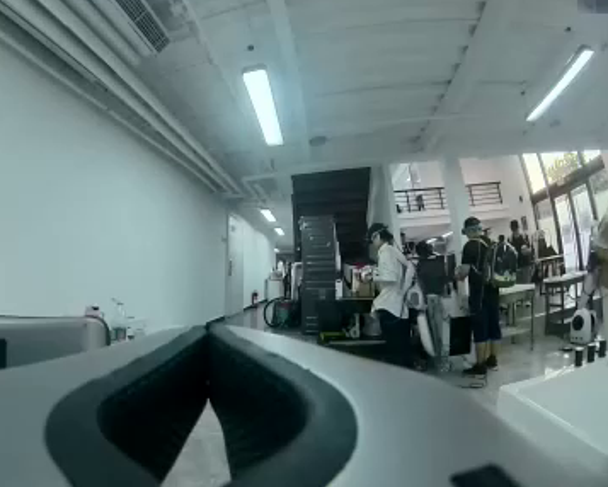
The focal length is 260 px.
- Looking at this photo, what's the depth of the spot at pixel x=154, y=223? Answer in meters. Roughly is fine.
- 2.3 m
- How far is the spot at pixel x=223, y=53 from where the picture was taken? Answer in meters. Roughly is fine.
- 1.6 m
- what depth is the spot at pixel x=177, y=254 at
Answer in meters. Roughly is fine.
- 2.8 m
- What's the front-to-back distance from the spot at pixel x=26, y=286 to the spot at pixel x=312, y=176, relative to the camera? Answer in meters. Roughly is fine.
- 3.1 m
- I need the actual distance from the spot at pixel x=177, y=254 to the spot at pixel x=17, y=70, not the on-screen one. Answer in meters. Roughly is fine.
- 2.4 m
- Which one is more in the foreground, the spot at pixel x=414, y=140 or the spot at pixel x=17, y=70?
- the spot at pixel x=17, y=70
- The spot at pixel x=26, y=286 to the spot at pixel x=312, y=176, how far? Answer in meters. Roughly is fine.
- 3.8 m
